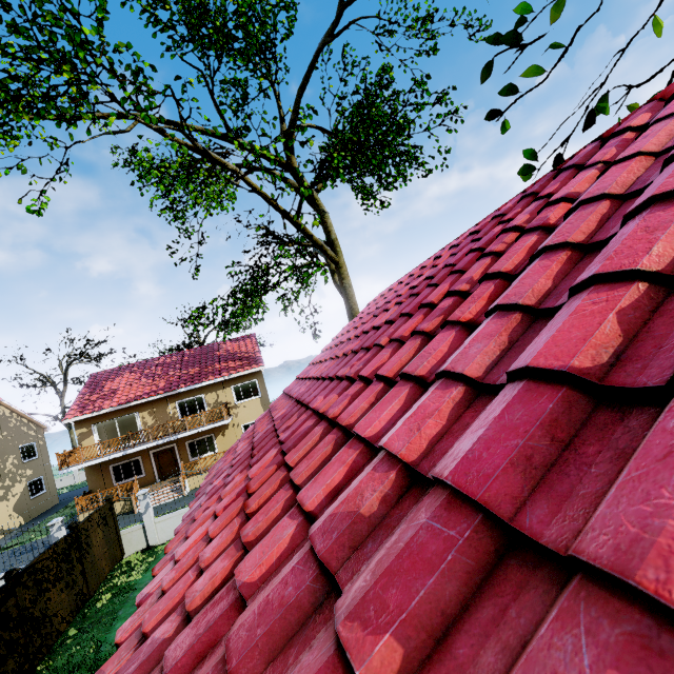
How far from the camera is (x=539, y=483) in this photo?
0.91 metres

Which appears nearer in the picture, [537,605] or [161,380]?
[537,605]

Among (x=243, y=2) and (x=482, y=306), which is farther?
(x=243, y=2)

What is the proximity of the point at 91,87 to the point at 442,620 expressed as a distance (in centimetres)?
1496

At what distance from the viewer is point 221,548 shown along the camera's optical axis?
261 cm

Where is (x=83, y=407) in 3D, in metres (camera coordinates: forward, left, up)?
(23.53, 17.69, -4.89)

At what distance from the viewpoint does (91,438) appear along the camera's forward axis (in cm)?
2320

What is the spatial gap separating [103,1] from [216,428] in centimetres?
2260

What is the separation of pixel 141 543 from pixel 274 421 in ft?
45.8

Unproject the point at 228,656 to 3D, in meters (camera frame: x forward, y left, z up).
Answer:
(1.28, 0.41, -1.21)

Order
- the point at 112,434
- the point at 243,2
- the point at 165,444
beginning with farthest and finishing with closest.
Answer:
the point at 112,434 > the point at 165,444 > the point at 243,2

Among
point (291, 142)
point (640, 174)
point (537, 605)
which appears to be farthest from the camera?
point (291, 142)

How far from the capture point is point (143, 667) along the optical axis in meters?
2.00

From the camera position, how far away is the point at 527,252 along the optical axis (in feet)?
7.70

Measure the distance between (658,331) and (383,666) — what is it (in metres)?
1.18

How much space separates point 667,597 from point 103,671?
3.53m

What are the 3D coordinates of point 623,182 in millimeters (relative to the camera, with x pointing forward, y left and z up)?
(1910, -1627, 874)

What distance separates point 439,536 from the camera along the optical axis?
37.6 inches

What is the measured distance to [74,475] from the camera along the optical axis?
38.4 metres

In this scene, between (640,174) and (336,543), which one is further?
(640,174)

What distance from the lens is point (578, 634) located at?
1.84ft

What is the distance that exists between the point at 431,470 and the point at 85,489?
143 feet

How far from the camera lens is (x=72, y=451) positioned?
20.4 metres
